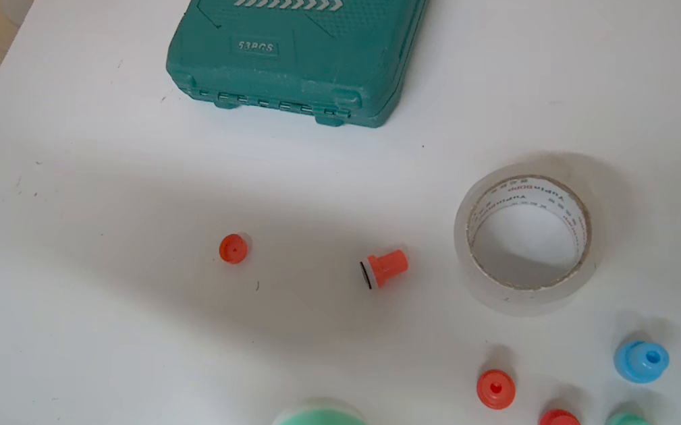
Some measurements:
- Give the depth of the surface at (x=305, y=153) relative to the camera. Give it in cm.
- Somewhere near 44.6cm.
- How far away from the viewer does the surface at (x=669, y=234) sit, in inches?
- The depth is 13.2in.
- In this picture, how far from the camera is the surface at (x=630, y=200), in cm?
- That's 35.1cm.
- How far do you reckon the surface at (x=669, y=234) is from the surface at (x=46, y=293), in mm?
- Around 580mm.
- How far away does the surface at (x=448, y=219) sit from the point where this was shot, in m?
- Around 0.384m.
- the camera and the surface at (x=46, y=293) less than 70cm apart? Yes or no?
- Yes
